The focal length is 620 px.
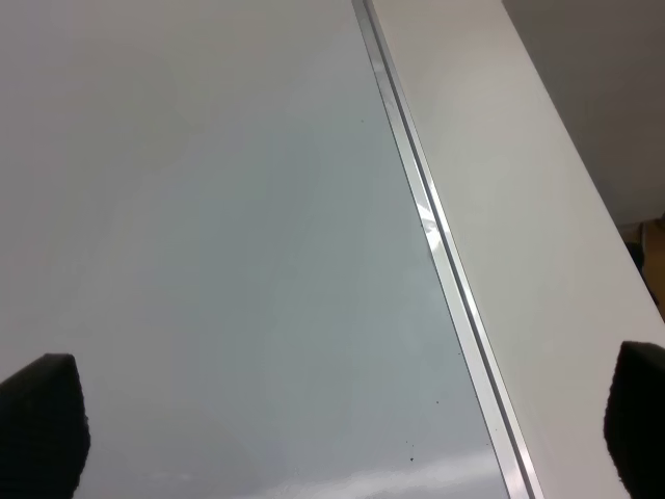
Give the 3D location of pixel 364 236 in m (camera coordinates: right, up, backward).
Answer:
(0.024, 0.012, -0.438)

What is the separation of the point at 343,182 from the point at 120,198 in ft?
0.533

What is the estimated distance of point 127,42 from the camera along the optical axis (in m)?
0.559

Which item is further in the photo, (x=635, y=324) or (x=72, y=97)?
(x=72, y=97)

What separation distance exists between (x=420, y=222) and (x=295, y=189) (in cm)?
9.5

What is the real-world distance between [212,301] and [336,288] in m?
0.081

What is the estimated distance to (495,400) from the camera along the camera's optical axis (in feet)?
1.224

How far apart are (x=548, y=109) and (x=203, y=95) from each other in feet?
0.927

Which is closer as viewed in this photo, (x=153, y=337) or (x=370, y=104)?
(x=153, y=337)

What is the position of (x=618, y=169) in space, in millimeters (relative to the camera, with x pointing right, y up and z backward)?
(526, 152, -1152)

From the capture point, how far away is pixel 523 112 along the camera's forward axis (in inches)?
20.17

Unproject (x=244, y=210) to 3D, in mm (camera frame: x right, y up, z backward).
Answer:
(-61, 31, -449)

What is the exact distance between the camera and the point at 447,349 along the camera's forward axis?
0.390 meters

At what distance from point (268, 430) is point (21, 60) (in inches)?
15.71

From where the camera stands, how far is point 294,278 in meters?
0.418

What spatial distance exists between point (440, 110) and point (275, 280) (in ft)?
0.682

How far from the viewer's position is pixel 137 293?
1.340 ft

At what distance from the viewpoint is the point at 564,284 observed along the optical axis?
1.374 ft

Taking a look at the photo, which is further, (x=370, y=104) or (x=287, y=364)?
(x=370, y=104)

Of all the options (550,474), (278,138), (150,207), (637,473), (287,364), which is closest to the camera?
(637,473)

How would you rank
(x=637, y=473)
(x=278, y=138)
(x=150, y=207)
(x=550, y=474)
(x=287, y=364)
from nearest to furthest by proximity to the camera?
(x=637, y=473) → (x=550, y=474) → (x=287, y=364) → (x=150, y=207) → (x=278, y=138)

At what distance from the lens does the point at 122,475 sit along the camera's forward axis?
0.343 meters

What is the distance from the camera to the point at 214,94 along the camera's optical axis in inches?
20.48
